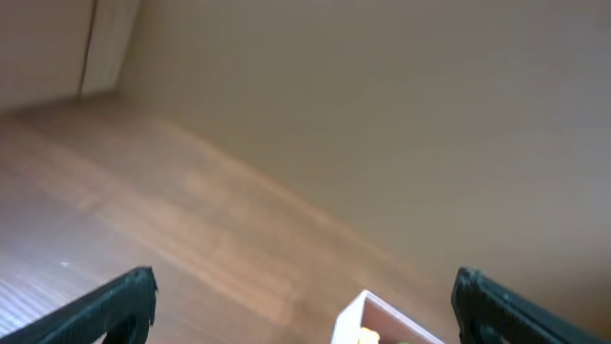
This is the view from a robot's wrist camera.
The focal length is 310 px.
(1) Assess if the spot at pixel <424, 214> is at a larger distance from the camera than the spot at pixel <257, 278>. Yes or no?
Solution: yes
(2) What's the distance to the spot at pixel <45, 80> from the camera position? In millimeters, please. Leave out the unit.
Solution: 600
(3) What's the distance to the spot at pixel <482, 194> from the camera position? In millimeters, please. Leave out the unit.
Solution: 742
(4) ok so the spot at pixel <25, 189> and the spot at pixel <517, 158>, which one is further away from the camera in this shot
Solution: spot at pixel <517, 158>
